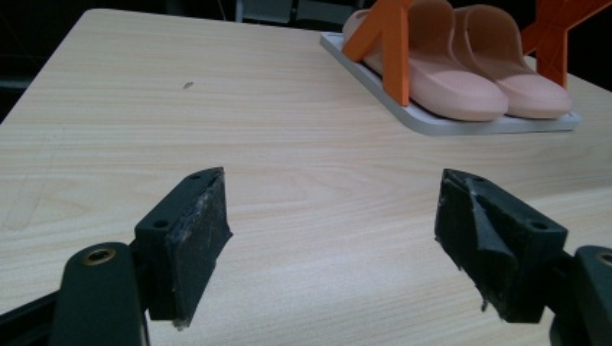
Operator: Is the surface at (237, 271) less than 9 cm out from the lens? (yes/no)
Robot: no
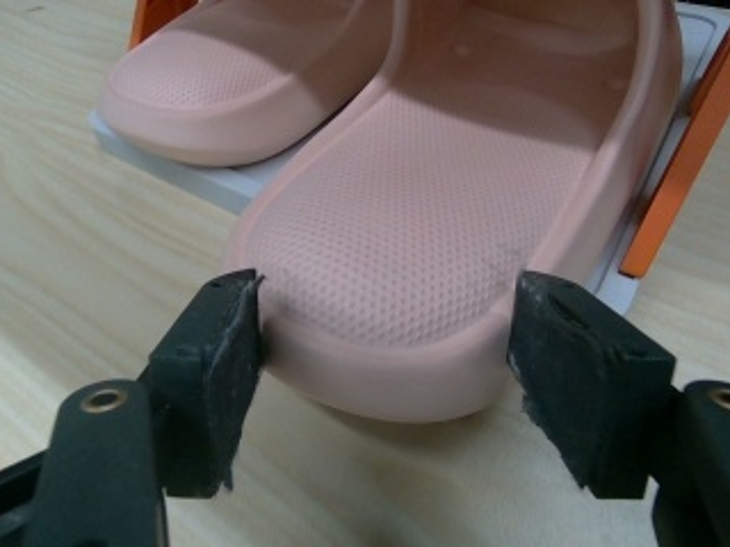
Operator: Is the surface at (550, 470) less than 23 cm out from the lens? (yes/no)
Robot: yes
